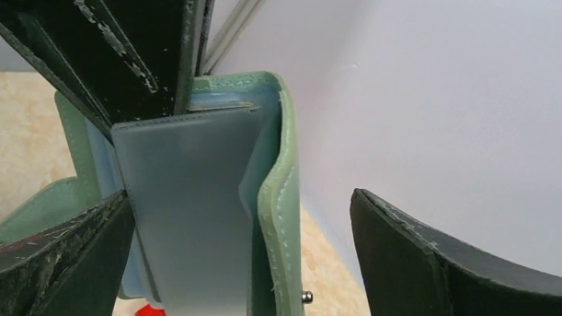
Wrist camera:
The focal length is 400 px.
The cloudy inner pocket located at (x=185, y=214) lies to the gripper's left.
